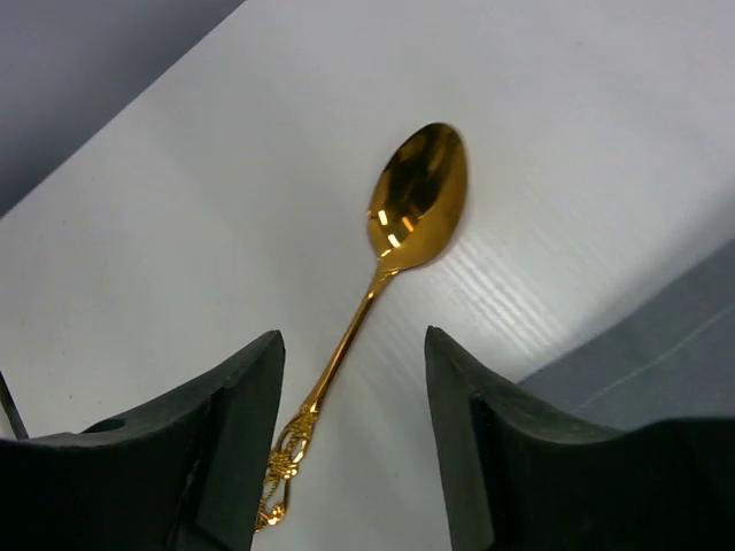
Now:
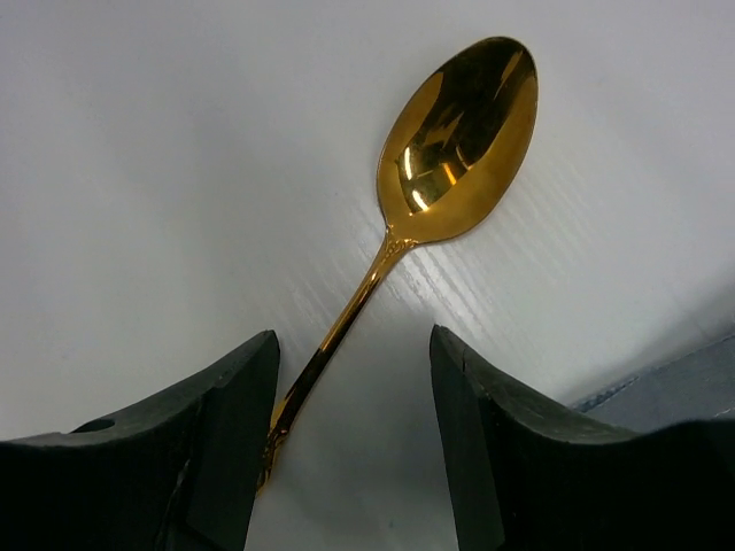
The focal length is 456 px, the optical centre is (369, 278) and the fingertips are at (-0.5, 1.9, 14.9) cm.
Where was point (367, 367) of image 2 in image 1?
[372, 362]
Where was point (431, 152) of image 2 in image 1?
[396, 208]
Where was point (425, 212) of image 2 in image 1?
[400, 248]
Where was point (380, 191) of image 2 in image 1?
[370, 234]
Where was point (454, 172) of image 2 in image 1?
[411, 222]
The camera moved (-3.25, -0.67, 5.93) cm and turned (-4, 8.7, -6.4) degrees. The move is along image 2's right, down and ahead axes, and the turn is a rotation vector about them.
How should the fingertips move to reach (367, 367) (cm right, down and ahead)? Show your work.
Same point in image 1: (372, 362)
Lens distortion: small
With the camera's turn undone = (372, 362) rotated by (4, -8.7, 6.4) degrees = (295, 326)
Disparity in x = 295 - 367 = -72 px
Pixels from centre = 295 - 369 = -74 px
Depth = (focal length × move right - pixels from centre × move ahead) / disparity = (456 × (-3.25) - (-74) × 5.93) / (-72) = (-1482 - (-438.82)) / (-72) = -1043.18 / (-72) = 14.5 cm
Right of the camera = (x - centre x) × depth / focal length = (367 - 369) × 14.5 / 456 = -0.1 cm
Down from the camera = (y - centre y) × depth / focal length = (367 - 278) × 14.5 / 456 = 2.8 cm
From the fingertips = (right, down, depth) - fingertips = (-0.1, 2.8, 14.5) - (-0.5, 1.9, 14.9) = (0.4, 0.9, -0.4) cm
Between the fingers? yes
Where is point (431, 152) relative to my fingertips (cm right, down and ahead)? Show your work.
Same point in image 1: (396, 208)
Lens distortion: small
With the camera's turn undone = (396, 208) rotated by (4, -8.7, 6.4) degrees = (336, 175)
Disparity in x = 336 - 431 = -95 px
Pixels from centre = 336 - 369 = -33 px
Depth = (focal length × move right - pixels from centre × move ahead) / disparity = (456 × (-3.25) - (-33) × 5.93) / (-95) = (-1482 - (-195.69)) / (-95) = -1286.31 / (-95) = 13.5 cm
Right of the camera = (x - centre x) × depth / focal length = (431 - 369) × 13.5 / 456 = 1.8 cm
Down from the camera = (y - centre y) × depth / focal length = (152 - 278) × 13.5 / 456 = -3.7 cm
From the fingertips = (right, down, depth) - fingertips = (1.8, -3.7, 13.5) - (-0.5, 1.9, 14.9) = (2.3, -5.6, -1.4) cm
Between the fingers? no
